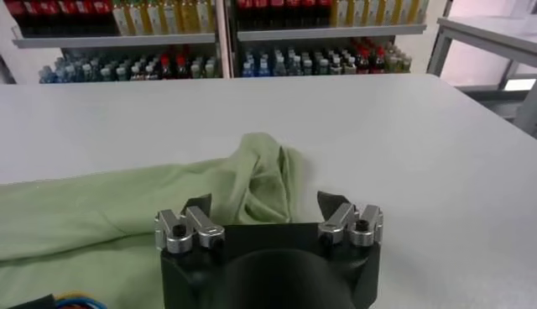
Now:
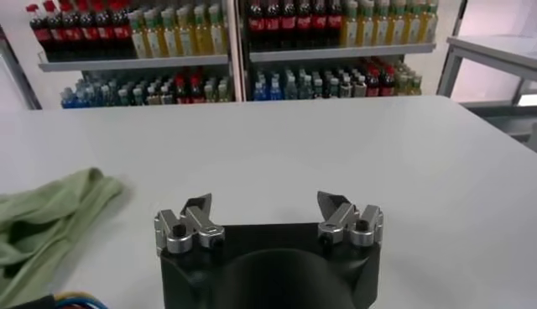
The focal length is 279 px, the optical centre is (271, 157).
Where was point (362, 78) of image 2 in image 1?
[352, 59]
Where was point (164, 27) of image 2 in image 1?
[148, 2]
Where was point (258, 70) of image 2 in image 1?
[246, 51]
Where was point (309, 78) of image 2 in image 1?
[298, 59]
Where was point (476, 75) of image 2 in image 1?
[464, 59]
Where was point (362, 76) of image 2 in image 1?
[352, 58]
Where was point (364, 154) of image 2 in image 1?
[350, 129]
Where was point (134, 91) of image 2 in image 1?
[118, 70]
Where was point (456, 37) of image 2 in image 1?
[447, 18]
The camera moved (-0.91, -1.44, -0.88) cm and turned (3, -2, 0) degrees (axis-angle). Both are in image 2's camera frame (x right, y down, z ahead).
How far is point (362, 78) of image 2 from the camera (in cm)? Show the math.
Match in image 1: (352, 59)
Lens distortion: small
With the camera's turn undone = (352, 59) rotated by (-3, 2, 0) degrees = (361, 74)
Shift in y = 74 - 78 = -4 px, too small to triangulate
Depth ≈ 139.8 cm
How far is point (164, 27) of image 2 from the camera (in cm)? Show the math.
Match in image 1: (148, 2)
Lens distortion: small
With the camera's turn undone = (148, 2) rotated by (-3, 2, 0) degrees = (163, 23)
Shift in y = 23 - 27 = -4 px, too small to triangulate
Depth ≈ 128.2 cm
